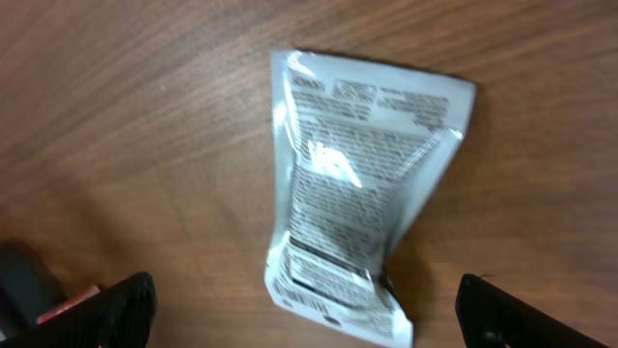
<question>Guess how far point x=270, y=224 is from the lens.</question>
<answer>7 inches</answer>
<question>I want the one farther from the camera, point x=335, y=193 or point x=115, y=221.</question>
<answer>Point x=115, y=221</answer>
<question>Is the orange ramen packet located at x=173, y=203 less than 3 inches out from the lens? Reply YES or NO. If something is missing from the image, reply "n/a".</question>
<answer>n/a</answer>
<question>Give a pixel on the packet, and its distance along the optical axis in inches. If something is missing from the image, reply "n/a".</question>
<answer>x=357, y=184, 5 inches</answer>
